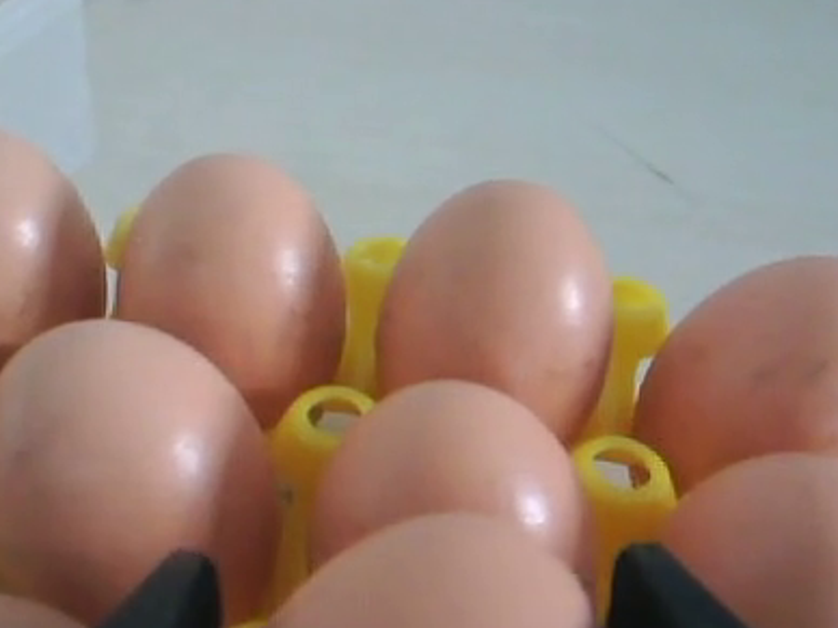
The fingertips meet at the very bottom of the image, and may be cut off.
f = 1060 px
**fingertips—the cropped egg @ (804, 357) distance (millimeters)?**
89 millimetres

